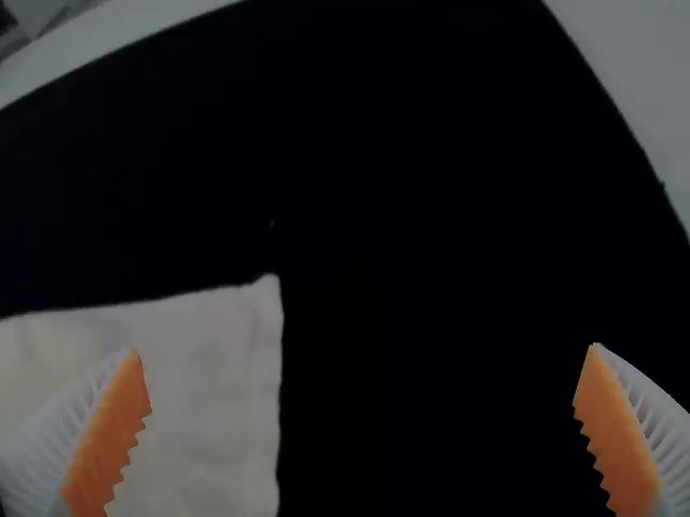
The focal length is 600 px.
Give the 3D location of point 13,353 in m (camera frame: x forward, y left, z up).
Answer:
(0.379, 0.258, -0.064)

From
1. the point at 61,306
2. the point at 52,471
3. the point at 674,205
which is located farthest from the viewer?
the point at 61,306

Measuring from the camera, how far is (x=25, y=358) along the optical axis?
0.376m

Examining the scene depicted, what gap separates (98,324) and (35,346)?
62 mm

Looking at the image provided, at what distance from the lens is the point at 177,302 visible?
371 mm

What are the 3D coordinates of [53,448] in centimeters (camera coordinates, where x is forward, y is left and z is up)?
(8.8, 5.3, -3.1)

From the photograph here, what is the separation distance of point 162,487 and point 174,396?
57mm

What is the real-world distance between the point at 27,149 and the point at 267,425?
48.7 centimetres

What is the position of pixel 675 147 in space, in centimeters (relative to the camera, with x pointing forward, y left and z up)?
(34.0, -21.9, 8.3)

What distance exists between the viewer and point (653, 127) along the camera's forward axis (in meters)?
0.355

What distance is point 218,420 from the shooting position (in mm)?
311

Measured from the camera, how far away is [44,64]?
29.48 inches

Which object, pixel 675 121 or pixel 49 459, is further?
pixel 675 121

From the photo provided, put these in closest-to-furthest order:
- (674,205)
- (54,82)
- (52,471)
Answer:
(52,471) < (674,205) < (54,82)

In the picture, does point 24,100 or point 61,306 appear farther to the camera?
point 24,100

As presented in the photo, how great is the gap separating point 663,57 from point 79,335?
1.633ft

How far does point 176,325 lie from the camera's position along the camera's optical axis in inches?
14.13

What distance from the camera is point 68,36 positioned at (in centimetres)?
78.9

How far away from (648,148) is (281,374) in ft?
0.904

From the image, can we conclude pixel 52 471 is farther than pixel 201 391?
No

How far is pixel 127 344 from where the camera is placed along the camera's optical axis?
1.184ft

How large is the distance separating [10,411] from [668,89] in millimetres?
547

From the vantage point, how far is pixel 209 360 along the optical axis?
0.336 m
